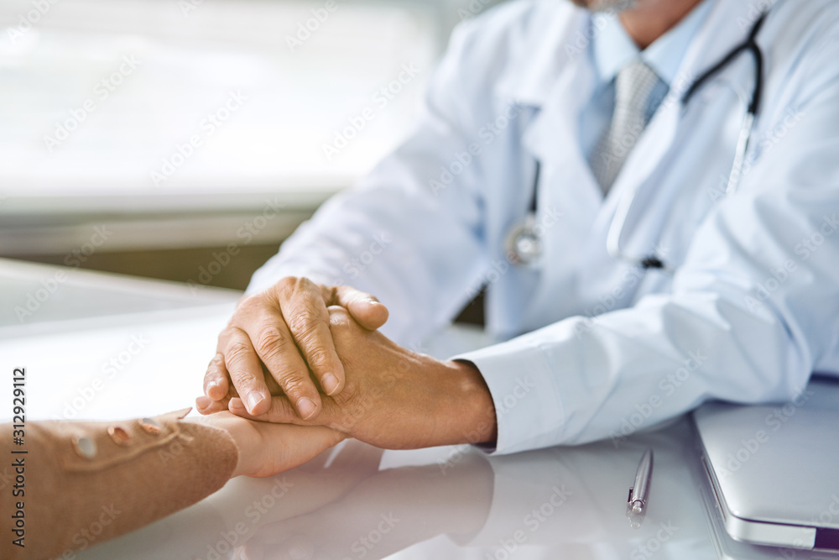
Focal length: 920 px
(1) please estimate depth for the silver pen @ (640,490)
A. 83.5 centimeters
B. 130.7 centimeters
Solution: A.
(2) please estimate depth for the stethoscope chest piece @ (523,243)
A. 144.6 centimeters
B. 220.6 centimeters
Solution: A.
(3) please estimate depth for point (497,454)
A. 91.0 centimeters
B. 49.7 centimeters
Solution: A.
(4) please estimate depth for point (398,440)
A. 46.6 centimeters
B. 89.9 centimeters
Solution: B.
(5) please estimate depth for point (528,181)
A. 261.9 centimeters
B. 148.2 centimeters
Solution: B.
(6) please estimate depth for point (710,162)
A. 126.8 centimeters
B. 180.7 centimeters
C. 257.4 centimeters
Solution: A.
